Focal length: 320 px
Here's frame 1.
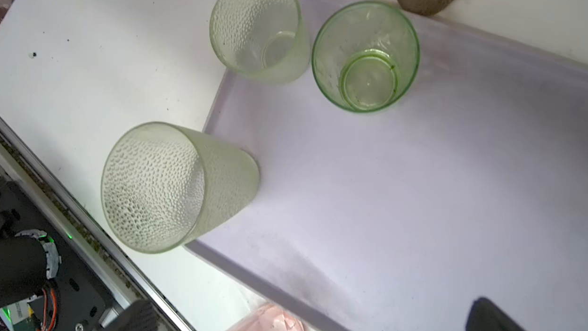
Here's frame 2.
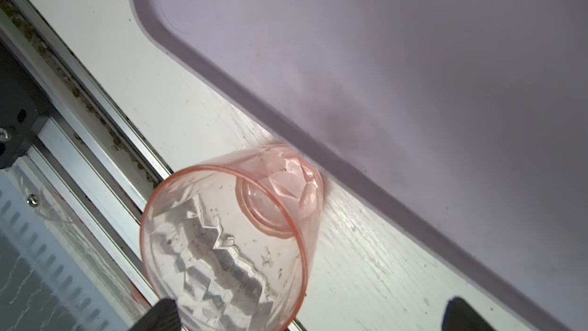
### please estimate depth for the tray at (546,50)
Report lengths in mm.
150 mm

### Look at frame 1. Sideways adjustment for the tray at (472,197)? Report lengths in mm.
right: 137 mm

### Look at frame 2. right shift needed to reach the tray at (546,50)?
yes

